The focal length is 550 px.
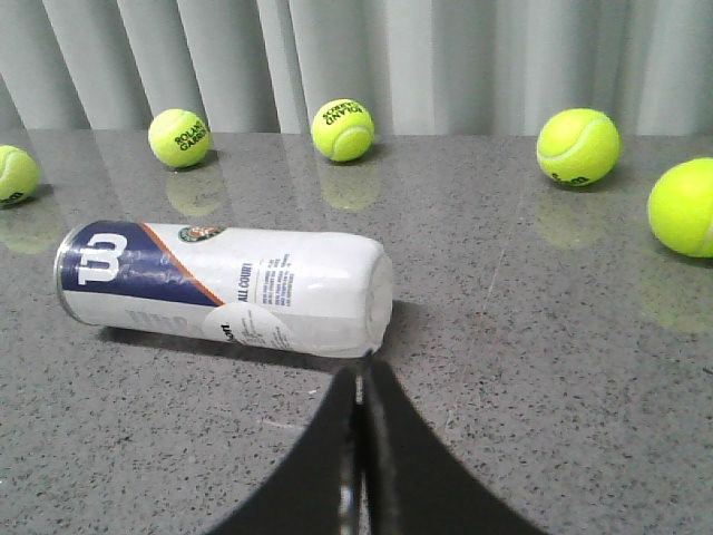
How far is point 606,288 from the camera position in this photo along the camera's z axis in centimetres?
36.7

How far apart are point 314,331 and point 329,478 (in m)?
0.236

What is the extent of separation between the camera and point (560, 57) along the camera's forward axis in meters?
0.580

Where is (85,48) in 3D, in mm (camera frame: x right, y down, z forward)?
(-389, -299, 804)

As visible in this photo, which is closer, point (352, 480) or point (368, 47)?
point (352, 480)

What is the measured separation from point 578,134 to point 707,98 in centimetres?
19.9

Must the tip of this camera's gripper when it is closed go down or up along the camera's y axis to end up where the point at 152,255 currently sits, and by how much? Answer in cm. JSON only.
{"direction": "up", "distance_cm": 3.1}

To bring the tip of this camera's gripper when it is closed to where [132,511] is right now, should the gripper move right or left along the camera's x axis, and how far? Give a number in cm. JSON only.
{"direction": "left", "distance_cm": 10.8}

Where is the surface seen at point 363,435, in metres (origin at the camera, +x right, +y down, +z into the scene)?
(0.002, 0.029, 0.088)

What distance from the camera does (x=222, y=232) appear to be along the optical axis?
1.141 feet

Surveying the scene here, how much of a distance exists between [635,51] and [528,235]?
0.283 metres

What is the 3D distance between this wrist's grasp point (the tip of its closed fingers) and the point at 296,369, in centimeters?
22.4

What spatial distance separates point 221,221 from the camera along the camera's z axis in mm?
523

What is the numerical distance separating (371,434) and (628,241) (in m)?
0.386

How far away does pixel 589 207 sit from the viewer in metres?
0.463

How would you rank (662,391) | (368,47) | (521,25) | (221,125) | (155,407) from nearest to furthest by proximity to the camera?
(662,391) → (155,407) → (521,25) → (368,47) → (221,125)

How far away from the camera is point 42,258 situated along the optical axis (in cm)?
49.8

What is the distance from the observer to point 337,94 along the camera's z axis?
2.268 feet

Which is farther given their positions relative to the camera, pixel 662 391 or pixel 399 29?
pixel 399 29

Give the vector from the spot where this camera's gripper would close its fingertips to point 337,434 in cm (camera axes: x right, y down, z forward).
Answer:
(-0.5, -0.4, -3.2)

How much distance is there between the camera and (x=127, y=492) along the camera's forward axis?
0.273 metres

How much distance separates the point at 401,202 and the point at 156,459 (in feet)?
1.020

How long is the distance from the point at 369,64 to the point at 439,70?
3.77 inches

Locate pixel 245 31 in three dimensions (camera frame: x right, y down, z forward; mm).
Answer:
(-138, -286, 708)

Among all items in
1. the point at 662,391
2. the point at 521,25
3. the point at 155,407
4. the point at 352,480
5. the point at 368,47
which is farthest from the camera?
the point at 368,47

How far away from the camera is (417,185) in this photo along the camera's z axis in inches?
21.27

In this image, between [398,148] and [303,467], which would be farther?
[398,148]
